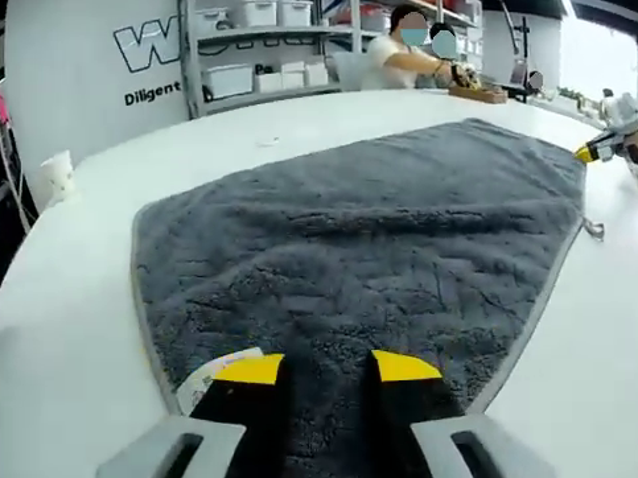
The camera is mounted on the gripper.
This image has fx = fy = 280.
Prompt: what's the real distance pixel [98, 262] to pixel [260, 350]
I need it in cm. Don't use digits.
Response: twenty centimetres

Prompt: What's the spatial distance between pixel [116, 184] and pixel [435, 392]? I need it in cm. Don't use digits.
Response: fifty-one centimetres

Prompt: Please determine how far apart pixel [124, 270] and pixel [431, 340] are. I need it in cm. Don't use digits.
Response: twenty-three centimetres

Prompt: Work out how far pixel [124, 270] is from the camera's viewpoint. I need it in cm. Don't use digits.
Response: nineteen centimetres

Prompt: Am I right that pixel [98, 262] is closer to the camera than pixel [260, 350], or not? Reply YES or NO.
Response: NO

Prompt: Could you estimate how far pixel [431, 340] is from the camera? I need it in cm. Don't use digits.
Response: thirteen centimetres

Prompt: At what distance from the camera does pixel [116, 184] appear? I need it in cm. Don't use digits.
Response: thirty-eight centimetres

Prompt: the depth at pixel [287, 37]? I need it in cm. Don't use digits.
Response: two hundred thirty-seven centimetres

